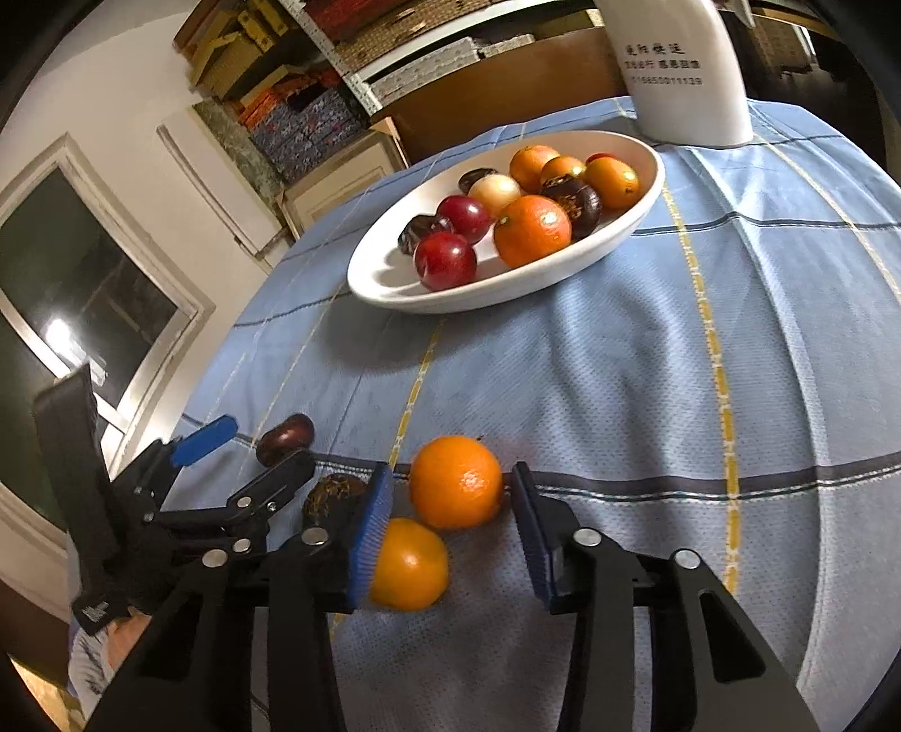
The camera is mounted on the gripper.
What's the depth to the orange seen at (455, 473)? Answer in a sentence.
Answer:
Seen from the camera, the orange seen at (455, 473) lies at a depth of 4.6 inches.
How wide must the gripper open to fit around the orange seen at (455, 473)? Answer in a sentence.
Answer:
The estimated width of the orange seen at (455, 473) is 1.4 inches.
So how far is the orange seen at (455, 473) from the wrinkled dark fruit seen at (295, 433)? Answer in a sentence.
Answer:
Going straight from the orange seen at (455, 473) to the wrinkled dark fruit seen at (295, 433) covers 4.7 inches.
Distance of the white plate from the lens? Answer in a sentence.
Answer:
The white plate has a depth from the camera of 10.6 inches.
